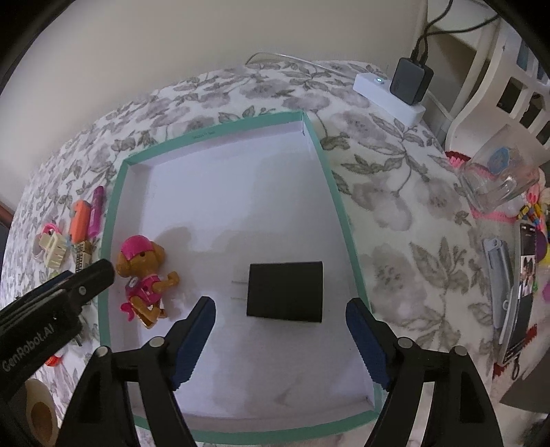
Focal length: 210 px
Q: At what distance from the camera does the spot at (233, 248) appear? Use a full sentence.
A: The range from the camera to the spot at (233, 248) is 180 millimeters.
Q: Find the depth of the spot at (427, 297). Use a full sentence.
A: Seen from the camera, the spot at (427, 297) lies at a depth of 154 millimeters.
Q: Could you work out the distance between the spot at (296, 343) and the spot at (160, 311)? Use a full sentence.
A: The distance separating the spot at (296, 343) and the spot at (160, 311) is roughly 110 millimeters.
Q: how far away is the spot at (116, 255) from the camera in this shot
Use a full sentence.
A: The spot at (116, 255) lies at roughly 177 millimeters from the camera.
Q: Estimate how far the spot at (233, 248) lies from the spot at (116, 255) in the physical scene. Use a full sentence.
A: The spot at (116, 255) and the spot at (233, 248) are 135 millimeters apart.
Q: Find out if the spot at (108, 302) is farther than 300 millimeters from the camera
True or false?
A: False
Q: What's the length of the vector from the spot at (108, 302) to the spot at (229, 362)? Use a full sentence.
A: The real-world distance between the spot at (108, 302) and the spot at (229, 362) is approximately 134 millimeters.
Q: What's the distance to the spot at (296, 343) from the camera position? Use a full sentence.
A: In camera coordinates, the spot at (296, 343) has a depth of 149 millimeters.
